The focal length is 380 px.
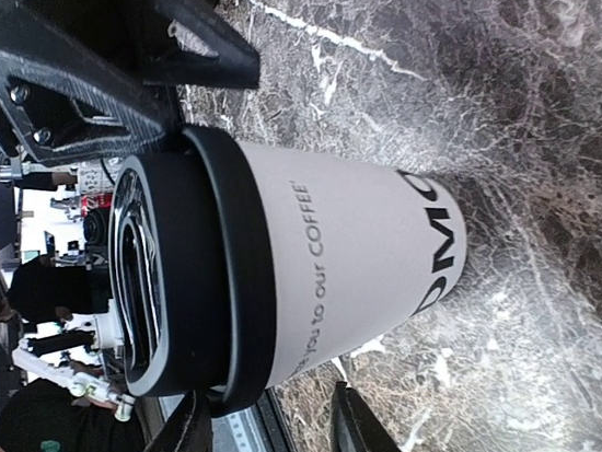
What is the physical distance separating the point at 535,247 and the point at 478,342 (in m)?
0.047

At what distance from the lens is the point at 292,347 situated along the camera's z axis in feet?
0.285

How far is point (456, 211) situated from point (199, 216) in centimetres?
10.8

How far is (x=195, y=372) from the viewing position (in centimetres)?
8.0

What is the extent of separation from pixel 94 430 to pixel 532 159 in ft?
3.708

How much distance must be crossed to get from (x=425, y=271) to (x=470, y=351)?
0.056 m

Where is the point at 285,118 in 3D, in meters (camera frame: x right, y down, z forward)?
(-0.011, -0.075, 0.254)

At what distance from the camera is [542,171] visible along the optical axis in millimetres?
117

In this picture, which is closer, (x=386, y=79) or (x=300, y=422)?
(x=386, y=79)

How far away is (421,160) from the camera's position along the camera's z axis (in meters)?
0.164

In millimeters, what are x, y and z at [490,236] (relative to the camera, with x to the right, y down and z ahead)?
(76, 5, 137)

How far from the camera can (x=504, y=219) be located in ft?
0.432

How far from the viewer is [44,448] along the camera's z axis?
71.2cm

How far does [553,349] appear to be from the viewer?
0.114 meters

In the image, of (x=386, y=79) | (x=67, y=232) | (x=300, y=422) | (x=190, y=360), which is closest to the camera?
(x=190, y=360)

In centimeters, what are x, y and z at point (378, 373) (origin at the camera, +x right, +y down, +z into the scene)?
(4.3, 8.1, 19.3)

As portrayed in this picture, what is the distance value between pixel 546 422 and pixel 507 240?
0.249 feet

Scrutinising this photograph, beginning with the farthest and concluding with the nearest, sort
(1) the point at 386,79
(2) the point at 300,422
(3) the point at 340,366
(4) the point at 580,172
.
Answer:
1. (2) the point at 300,422
2. (3) the point at 340,366
3. (1) the point at 386,79
4. (4) the point at 580,172

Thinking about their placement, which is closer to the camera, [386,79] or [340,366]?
[386,79]

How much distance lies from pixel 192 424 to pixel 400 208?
8.5 cm

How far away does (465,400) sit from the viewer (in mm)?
146

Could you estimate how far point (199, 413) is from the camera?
80mm

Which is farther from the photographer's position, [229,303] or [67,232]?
[67,232]
